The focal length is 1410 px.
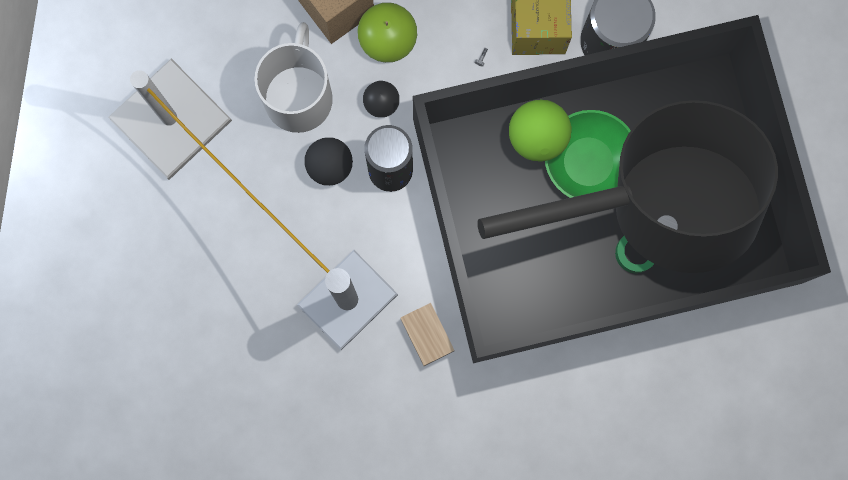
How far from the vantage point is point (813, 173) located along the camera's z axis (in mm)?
1687

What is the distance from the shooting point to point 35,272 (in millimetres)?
1666

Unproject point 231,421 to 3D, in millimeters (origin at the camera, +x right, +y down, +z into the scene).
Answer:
(-224, 211, 1643)

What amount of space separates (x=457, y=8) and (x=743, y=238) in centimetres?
45.2

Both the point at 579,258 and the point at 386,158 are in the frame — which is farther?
the point at 579,258

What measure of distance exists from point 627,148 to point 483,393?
0.33m

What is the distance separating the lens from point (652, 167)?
5.376 feet

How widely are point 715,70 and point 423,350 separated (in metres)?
0.49

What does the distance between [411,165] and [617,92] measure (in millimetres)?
277

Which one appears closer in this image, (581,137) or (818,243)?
(818,243)

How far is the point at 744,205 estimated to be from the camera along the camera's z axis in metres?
1.61

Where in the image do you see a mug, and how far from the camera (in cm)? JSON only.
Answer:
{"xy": [294, 85], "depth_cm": 169.5}

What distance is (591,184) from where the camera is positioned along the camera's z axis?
5.501 ft

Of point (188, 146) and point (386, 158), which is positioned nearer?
point (386, 158)

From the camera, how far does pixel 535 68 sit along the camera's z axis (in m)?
1.58

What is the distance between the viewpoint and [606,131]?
167.6cm

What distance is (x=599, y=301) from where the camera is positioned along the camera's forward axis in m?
1.66

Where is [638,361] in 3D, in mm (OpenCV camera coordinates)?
(251, 142, 1655)
